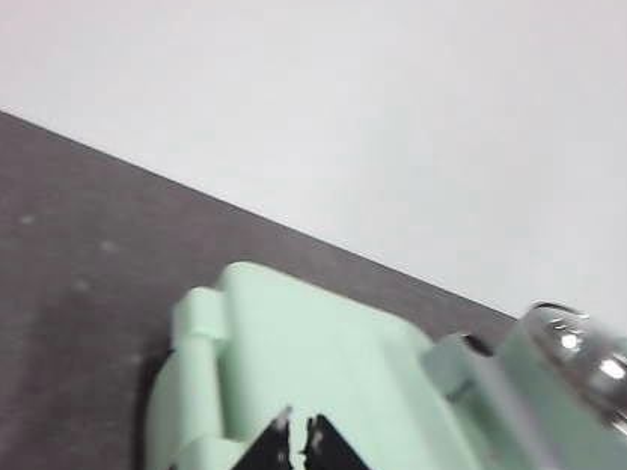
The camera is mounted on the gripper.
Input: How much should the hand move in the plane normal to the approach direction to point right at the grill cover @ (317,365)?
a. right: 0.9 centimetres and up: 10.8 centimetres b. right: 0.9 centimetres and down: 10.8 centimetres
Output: b. right: 0.9 centimetres and down: 10.8 centimetres
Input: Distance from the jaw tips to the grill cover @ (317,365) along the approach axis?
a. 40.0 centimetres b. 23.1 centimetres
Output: b. 23.1 centimetres
